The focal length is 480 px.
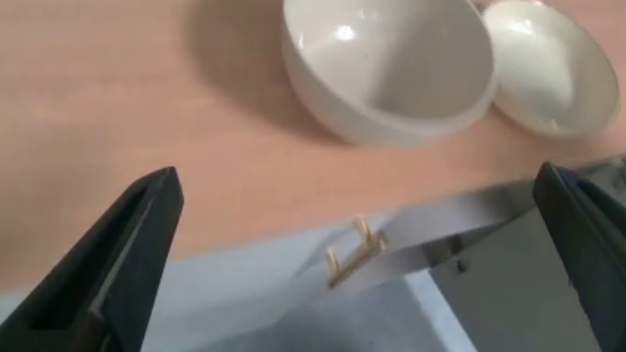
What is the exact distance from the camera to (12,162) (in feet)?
0.735

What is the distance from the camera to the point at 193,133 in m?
0.260

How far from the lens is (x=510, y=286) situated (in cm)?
82.7

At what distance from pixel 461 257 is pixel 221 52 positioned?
75.0cm

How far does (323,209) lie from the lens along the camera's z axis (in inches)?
10.27

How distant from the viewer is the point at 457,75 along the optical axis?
0.295m

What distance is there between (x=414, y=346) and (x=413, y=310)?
0.270 feet

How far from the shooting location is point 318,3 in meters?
0.292

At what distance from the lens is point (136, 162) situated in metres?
0.242

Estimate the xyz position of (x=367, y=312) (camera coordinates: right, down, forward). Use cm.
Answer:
(12.1, 30.5, 104.8)

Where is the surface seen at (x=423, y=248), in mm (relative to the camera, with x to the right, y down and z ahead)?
(237, 156, 1016)

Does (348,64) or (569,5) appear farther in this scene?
(569,5)

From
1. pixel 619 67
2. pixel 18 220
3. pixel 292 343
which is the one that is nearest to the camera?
pixel 18 220

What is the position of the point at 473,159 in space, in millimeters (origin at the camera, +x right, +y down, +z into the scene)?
(106, -10, 313)

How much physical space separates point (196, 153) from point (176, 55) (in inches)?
2.62

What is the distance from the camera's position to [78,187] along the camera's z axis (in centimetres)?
22.7

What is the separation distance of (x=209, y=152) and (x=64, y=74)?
85 mm

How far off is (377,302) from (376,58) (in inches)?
32.90

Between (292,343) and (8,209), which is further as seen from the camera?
(292,343)

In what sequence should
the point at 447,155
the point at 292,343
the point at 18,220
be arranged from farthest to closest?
the point at 292,343
the point at 447,155
the point at 18,220

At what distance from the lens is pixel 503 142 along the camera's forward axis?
33.1 cm

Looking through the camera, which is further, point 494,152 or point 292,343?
point 292,343

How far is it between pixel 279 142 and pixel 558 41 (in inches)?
11.29
